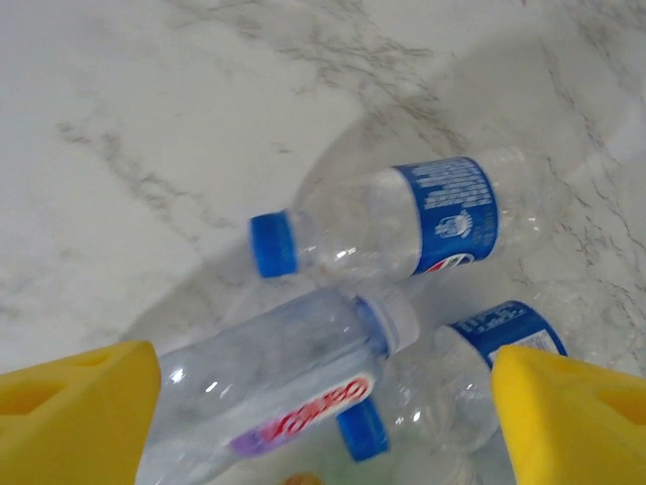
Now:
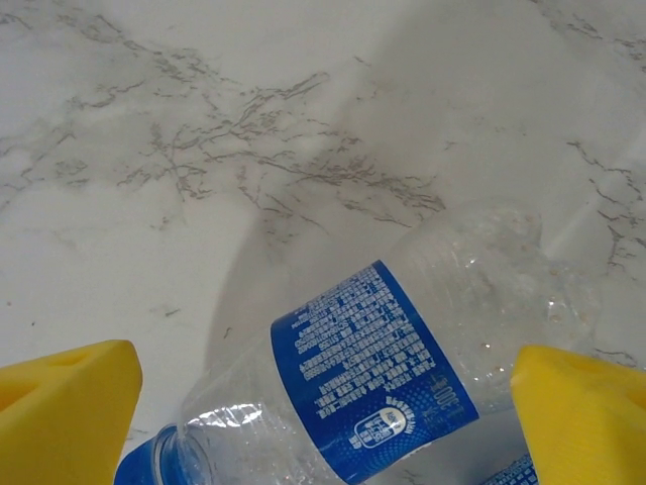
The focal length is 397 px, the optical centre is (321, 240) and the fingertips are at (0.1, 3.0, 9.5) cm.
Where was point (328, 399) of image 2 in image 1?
[431, 200]
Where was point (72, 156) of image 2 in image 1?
[252, 16]
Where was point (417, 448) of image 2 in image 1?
[459, 253]
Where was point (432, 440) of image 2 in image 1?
[469, 252]
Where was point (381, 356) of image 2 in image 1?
[464, 188]
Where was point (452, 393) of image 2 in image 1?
[492, 222]
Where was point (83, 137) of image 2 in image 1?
[264, 8]
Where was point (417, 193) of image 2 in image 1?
[460, 146]
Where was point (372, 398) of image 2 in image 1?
[454, 208]
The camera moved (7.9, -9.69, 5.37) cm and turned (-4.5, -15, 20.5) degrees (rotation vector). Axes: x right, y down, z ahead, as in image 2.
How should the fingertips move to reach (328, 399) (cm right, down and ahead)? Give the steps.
Same point in image 1: (431, 200)
Lens distortion: small
Corrected for the turn = (431, 200) rotated by (4.5, 15, -20.5) degrees = (524, 102)
Disparity in y = 102 − 399 = -297 px
Pixels from centre = 102 − 240 = -138 px
Depth = (focal length × move down − pixels from centre × move ahead) ÷ disparity = (397 × (-9.69) − (-138) × 5.37) ÷ (-297) = (-3846.93 − (-741.06)) ÷ (-297) = -3105.87 ÷ (-297) = 10.5 cm
Right of the camera = (x − centre x) × depth ÷ focal length = (328 − 321) × 10.5 ÷ 397 = 0.2 cm
Down from the camera = (y − centre y) × depth ÷ focal length = (399 − 240) × 10.5 ÷ 397 = 4.2 cm
From the fingertips = (right, down, depth) − fingertips = (0.2, 4.2, 10.5) − (0.1, 3.0, 9.5) = (0.1, 1.2, 1.0) cm
If I closed now, would that point be between the fingertips? maybe
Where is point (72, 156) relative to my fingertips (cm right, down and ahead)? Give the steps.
Same point in image 1: (252, 16)
Lens distortion: small
Corrected for the turn = (252, 16) rotated by (4.5, 15, -20.5) degrees = (274, 4)
Disparity in x = 274 − 72 = 202 px
Pixels from centre = 274 − 321 = -47 px
Depth = (focal length × move right − pixels from centre × move ahead) ÷ disparity = (397 × 7.9 − (-47) × 5.37) ÷ 202 = (3136.3 − (-252.39)) ÷ 202 = 3388.69 ÷ 202 = 16.8 cm
Right of the camera ≈ -10.7 cm
Down from the camera ≈ -3.6 cm
From the fingertips = (right, down, depth) − fingertips = (-10.7, -3.6, 16.8) − (0.1, 3.0, 9.5) = (-10.8, -6.6, 7.3) cm
If I closed now, would that point be between the fingertips? no
